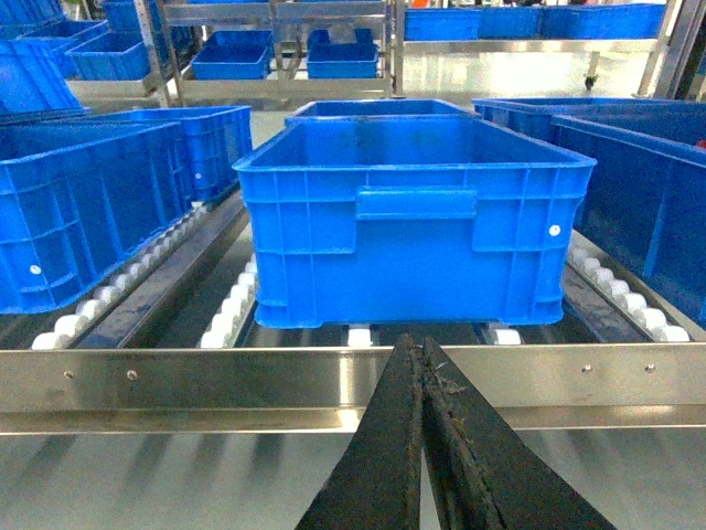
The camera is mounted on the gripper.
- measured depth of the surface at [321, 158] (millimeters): 785
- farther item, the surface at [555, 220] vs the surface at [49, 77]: surface at [49, 77]
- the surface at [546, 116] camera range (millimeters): 779
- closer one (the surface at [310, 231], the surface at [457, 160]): surface at [310, 231]
